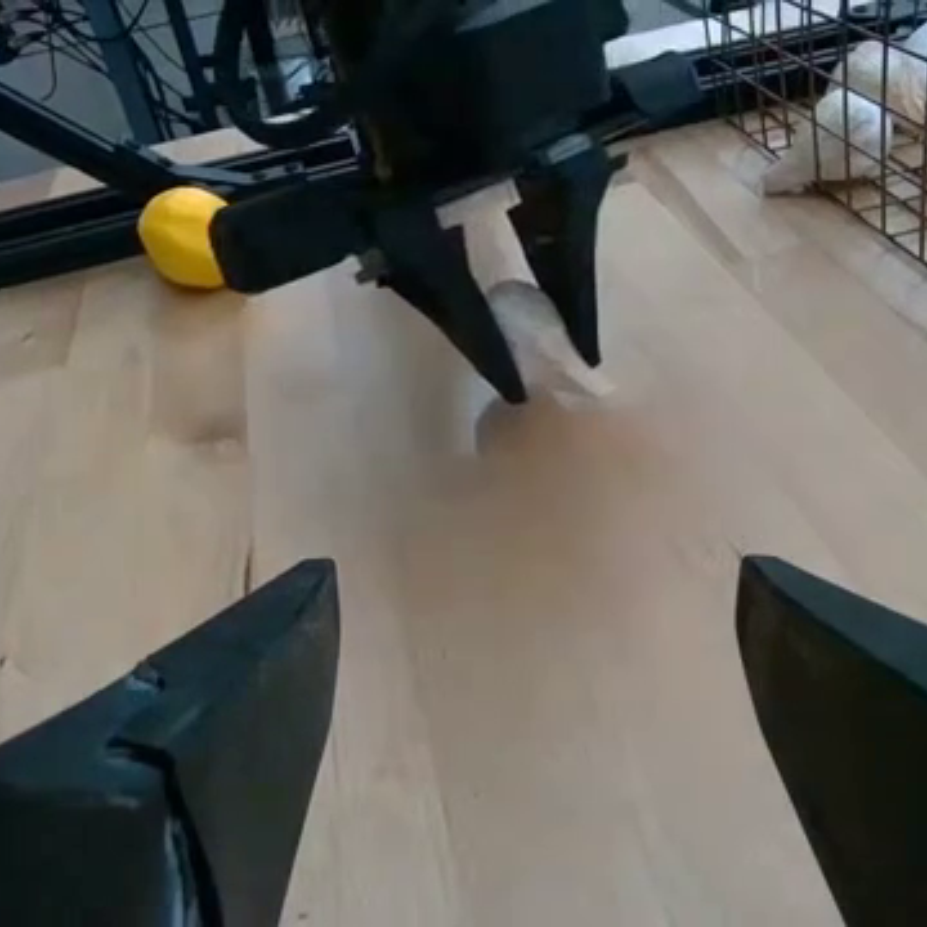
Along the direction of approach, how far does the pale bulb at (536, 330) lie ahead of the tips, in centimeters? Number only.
23.5

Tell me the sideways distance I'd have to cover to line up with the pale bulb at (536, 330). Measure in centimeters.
right 2.2

